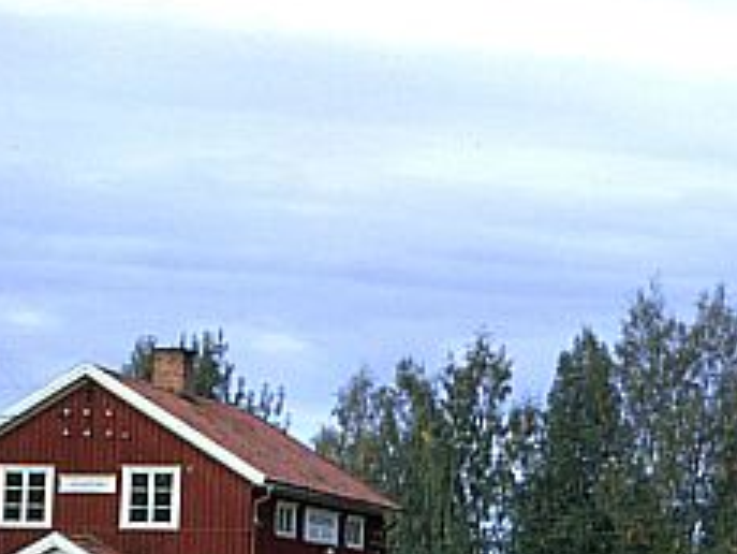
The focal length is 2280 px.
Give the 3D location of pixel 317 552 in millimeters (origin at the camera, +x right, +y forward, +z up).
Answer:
(-1227, 54394, -6558)

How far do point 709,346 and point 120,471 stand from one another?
3145 centimetres

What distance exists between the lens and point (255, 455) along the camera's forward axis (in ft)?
172

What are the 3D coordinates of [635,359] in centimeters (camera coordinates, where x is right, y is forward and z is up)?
(921, 7838, -283)

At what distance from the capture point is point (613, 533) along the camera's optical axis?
252ft

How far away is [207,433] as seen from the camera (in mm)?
51508

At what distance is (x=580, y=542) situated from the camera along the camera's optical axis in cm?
7727

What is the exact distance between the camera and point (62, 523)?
172ft

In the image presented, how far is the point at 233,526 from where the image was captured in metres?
50.7

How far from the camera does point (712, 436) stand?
252 ft

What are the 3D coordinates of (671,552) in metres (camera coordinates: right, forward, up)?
(9.92, 74.27, -9.03)

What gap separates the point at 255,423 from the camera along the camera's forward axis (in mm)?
58910

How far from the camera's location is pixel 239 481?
167 feet
